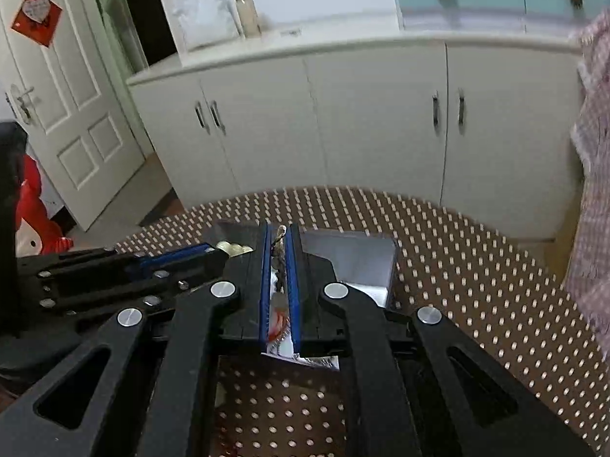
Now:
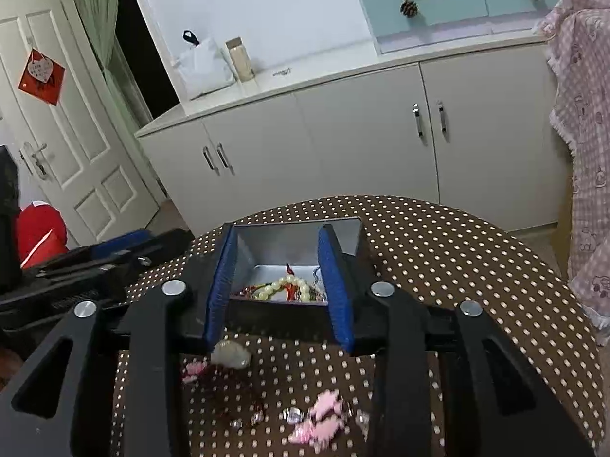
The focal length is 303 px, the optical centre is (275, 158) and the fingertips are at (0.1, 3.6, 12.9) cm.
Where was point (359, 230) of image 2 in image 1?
[394, 251]
